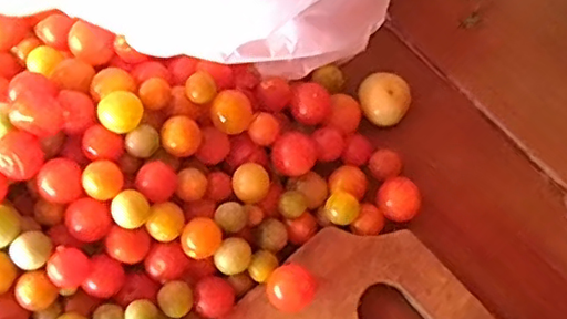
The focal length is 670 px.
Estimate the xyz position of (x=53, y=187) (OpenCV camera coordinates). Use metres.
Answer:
(-0.097, 0.012, 0.286)

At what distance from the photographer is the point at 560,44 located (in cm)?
36.4

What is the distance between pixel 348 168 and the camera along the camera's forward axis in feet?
1.092

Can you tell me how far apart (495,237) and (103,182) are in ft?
0.636

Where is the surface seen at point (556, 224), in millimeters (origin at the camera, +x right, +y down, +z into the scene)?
(140, 33, 337)

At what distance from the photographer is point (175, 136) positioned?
0.296 m

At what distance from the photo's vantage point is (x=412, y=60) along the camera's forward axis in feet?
1.201

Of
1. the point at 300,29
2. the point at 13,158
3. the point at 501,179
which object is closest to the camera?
the point at 13,158

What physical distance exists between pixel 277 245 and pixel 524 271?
12.6 centimetres

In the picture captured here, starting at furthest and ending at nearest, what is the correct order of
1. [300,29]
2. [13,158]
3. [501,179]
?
[501,179], [300,29], [13,158]

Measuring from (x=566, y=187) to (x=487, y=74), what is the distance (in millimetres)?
73

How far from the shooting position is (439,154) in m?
0.349

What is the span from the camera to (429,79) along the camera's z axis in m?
0.362

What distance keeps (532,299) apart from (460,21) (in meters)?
0.154

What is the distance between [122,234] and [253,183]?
2.46 inches

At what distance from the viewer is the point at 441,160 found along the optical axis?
0.348 meters

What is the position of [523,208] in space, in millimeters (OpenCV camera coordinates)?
(124, 25, 339)

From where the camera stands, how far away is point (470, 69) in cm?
36.1

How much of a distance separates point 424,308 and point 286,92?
12.4 cm

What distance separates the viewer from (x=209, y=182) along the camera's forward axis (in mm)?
308

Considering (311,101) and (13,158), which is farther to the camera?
(311,101)

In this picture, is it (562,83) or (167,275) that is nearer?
(167,275)
